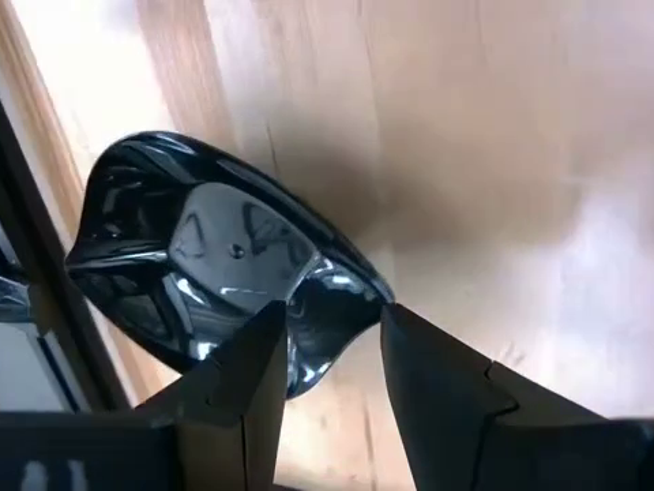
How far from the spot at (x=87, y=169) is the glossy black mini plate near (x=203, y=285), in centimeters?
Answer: 6.6
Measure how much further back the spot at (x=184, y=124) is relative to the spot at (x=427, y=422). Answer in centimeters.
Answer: 5.0
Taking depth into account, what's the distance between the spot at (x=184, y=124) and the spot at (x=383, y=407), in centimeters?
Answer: 11.4
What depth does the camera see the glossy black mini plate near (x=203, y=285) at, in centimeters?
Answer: 12.6
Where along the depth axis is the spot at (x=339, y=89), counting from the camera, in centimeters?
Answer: 11.2
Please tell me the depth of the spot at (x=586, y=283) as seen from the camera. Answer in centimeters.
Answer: 11.4
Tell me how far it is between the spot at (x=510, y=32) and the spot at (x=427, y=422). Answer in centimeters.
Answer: 8.1
